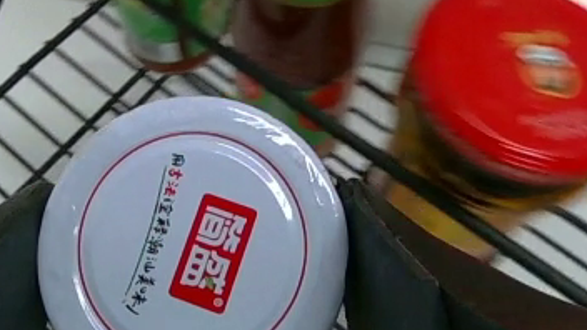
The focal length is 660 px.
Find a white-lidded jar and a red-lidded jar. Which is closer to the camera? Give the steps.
White-lidded jar: at (194, 247), depth: about 12.6 cm
Red-lidded jar: at (531, 87), depth: about 17.1 cm
Comparison: 12.6 < 17.1
Answer: white-lidded jar
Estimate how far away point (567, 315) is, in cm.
7.3
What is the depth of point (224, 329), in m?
0.122
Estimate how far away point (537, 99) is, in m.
0.169
